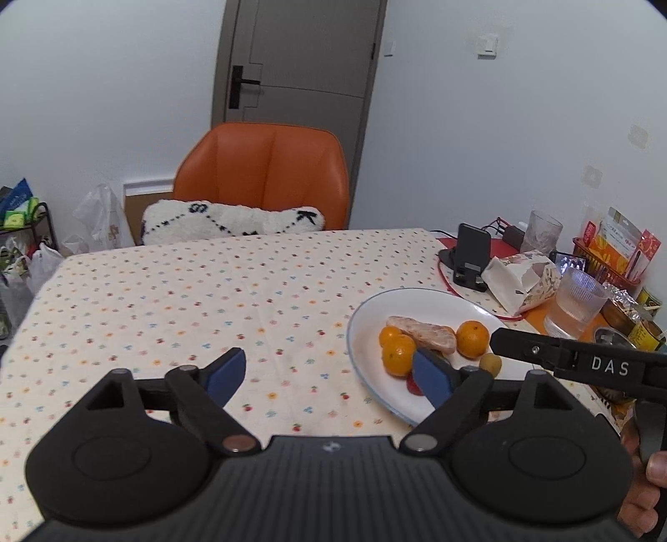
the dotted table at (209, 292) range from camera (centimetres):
36.5
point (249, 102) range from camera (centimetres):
136.2
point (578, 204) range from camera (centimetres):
66.0
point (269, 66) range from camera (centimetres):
128.6
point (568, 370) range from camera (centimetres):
10.5
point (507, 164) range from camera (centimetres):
88.0
